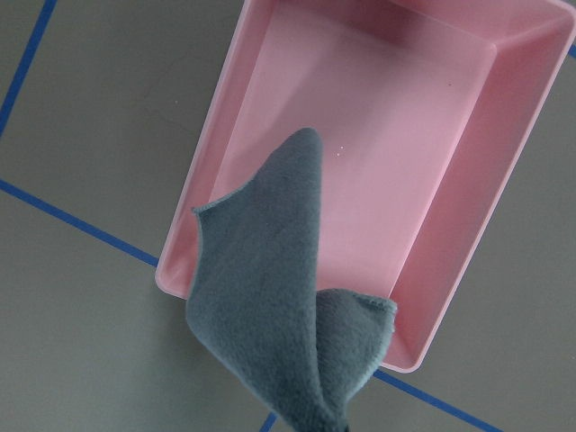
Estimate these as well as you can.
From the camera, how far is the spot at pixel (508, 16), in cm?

approximately 36.4cm

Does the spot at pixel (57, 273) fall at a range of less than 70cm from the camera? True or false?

true

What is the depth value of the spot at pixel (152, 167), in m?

approximately 0.432m

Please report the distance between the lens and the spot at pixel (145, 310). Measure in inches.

approximately 18.2in

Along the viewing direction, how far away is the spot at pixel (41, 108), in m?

approximately 0.419m

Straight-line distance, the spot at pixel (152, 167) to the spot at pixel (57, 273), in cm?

approximately 15.9cm

